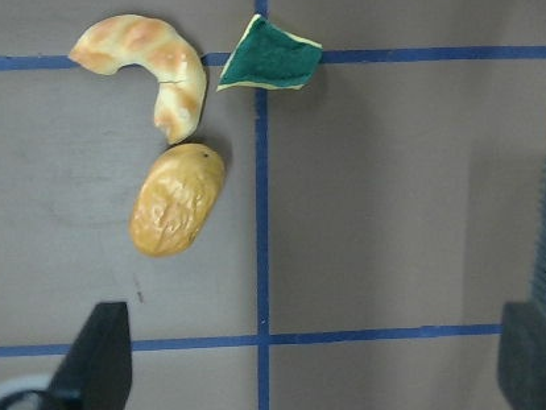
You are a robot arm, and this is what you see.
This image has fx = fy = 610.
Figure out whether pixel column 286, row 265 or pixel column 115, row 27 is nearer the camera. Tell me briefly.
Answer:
Pretty sure it's pixel column 115, row 27.
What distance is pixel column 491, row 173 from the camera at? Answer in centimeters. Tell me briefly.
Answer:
49.8 centimeters or so.
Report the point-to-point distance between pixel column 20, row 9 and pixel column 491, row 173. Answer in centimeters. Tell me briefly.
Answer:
Roughly 38.7 centimeters.
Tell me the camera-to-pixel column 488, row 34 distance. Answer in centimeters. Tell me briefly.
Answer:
Around 47.7 centimeters.
